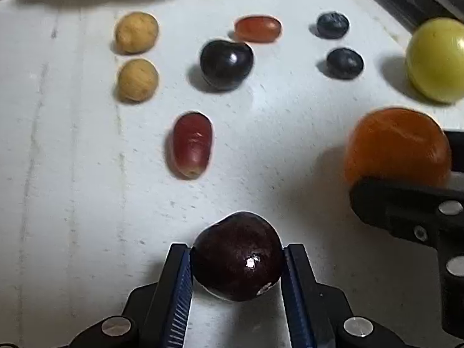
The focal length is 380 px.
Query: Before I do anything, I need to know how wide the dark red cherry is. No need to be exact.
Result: 3 cm
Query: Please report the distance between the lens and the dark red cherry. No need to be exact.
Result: 11 cm
